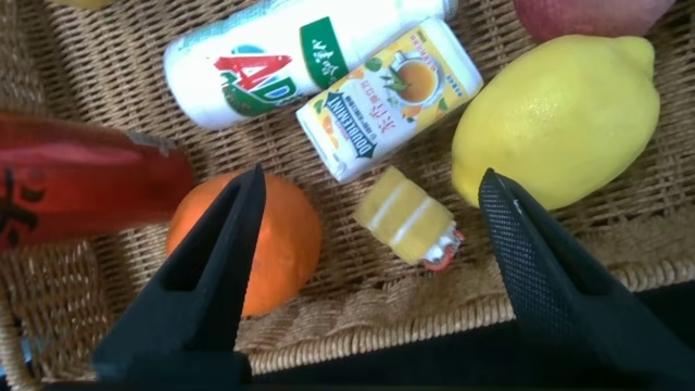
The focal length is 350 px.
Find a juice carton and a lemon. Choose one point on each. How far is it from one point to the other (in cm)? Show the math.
Juice carton: at (392, 102), depth ≈ 16.1 cm
Lemon: at (554, 114), depth ≈ 12.9 cm
Offset across the image ≈ 5.7 cm
Depth offset = 16.1 - 12.9 = 3.2 cm
Straight-line distance = sqrt(offset across the image^2 + depth offset^2) = sqrt(5.7^2 + 3.2^2) = 6.5 cm
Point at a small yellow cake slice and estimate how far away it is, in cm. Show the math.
Pixel: (407, 217)
Edge pixels: (369, 190), (452, 256)
Apparent size = sqrt((452 - 369)^2 + (256 - 190)^2) = 106 px
Actual size ≈ 4.3 cm
Depth = focal length * actual size / apparent size = 350 * 4.3 / 106 = 14.2 cm
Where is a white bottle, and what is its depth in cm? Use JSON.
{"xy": [282, 60], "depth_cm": 16.7}
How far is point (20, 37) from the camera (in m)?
0.243
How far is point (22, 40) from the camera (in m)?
0.243
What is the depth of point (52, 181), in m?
0.139
